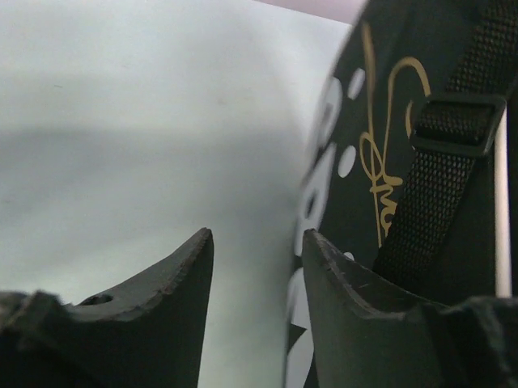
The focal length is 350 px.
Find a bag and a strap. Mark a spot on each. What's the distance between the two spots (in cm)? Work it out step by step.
Bag: at (453, 141), depth: about 10.8 cm
Strap: at (458, 120), depth: about 10.8 cm
Gap across the image: about 0.7 cm
Depth gap = 10.8 - 10.8 = 0.0 cm
Straight-line distance = sqrt(gap across the image^2 + depth gap^2) = sqrt(0.7^2 + 0.0^2) = 0.7 cm
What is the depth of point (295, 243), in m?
0.306
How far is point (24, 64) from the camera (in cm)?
25.4
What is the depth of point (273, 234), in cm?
30.7
